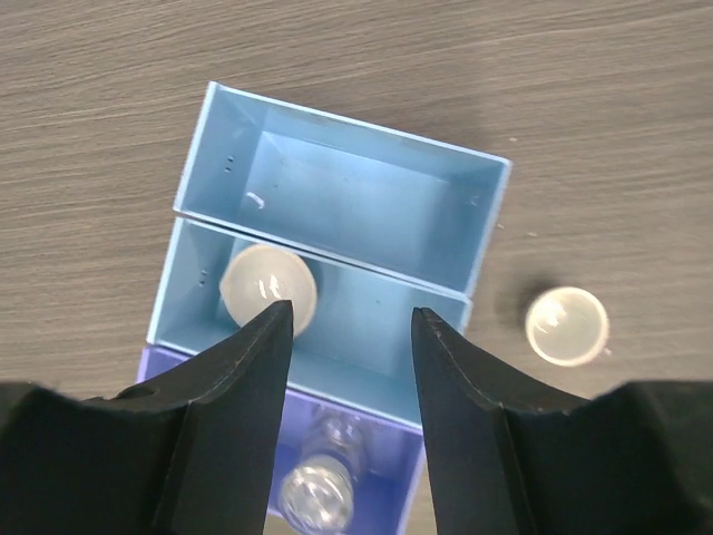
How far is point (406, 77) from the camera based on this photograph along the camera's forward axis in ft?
0.968

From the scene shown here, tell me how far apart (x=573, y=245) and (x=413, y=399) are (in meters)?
0.144

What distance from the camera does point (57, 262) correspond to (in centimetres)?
33.6

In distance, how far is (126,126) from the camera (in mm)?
324

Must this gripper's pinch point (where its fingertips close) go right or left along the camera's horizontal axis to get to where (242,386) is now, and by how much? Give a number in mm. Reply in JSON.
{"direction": "left", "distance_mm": 21}

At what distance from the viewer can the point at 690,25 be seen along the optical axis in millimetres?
271

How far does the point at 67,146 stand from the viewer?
0.331 metres

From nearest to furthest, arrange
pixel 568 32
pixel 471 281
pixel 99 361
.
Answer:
pixel 471 281, pixel 568 32, pixel 99 361

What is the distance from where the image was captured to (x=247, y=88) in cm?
31.0

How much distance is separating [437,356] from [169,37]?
1.065 ft

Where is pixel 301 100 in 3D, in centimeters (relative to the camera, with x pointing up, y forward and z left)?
(11.7, 30.6, 4.0)

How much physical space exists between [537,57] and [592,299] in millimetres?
160

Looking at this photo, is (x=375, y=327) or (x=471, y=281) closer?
(x=471, y=281)

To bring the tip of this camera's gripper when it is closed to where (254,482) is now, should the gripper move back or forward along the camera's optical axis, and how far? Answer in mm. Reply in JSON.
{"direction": "back", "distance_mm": 48}

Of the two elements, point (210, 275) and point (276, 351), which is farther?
point (210, 275)

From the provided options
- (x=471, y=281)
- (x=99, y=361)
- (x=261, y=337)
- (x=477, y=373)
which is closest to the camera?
(x=477, y=373)

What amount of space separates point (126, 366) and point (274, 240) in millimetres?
187

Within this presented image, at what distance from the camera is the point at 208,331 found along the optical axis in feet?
0.923

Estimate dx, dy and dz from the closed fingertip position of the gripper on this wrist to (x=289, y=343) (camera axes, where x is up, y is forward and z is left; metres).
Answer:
(-0.008, -0.001, 0.021)

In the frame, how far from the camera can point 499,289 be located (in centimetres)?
29.2

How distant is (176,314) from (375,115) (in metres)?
0.183

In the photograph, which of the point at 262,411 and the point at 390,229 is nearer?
the point at 262,411

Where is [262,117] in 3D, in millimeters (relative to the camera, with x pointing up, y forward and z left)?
(93, 272, 60)

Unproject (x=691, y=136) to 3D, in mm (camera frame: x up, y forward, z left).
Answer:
(82, 273, -211)

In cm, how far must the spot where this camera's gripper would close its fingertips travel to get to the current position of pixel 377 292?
15.3

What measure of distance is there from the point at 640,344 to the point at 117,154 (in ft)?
1.285

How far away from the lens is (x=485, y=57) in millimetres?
288
